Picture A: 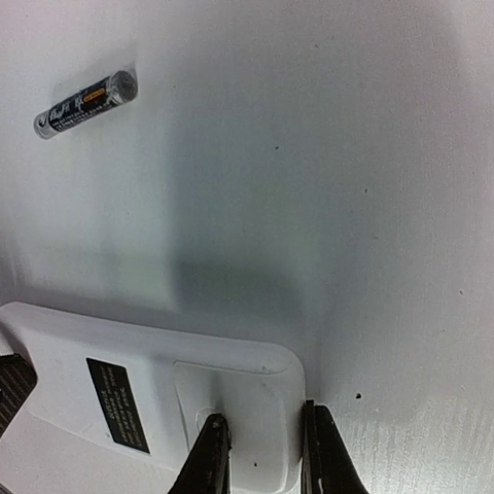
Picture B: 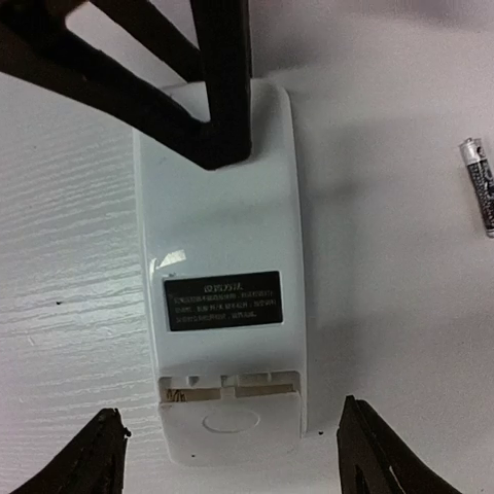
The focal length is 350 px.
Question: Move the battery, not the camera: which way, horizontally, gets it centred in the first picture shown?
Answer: right

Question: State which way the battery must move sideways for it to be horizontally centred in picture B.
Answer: left

